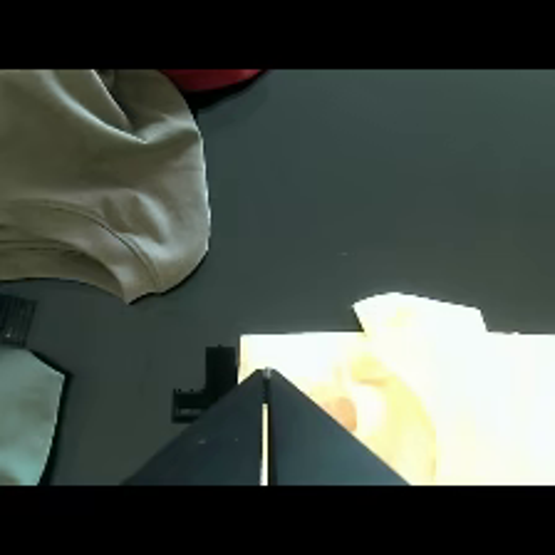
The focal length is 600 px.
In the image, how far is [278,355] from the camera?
0.430 m

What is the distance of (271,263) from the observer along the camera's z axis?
44.9cm

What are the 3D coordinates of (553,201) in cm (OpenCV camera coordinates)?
(22.8, -6.6, 46.0)

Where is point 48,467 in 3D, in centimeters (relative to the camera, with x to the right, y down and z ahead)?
(-14.7, 12.6, 41.5)

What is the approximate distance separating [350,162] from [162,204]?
0.149 meters

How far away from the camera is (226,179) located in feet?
1.504

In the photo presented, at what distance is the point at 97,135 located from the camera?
1.348 feet

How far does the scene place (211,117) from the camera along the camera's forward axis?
465 mm

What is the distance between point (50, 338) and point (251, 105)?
23.4 cm

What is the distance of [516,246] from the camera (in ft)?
1.489

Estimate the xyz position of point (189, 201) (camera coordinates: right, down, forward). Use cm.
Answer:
(-5.1, -6.3, 44.1)

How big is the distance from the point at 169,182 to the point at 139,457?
7.87 inches

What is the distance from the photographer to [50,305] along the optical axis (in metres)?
0.440

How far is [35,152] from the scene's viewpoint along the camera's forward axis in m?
0.402

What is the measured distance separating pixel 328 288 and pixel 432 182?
117 millimetres

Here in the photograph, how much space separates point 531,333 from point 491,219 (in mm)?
91

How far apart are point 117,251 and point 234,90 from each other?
0.520 feet

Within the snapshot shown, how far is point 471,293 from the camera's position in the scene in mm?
448
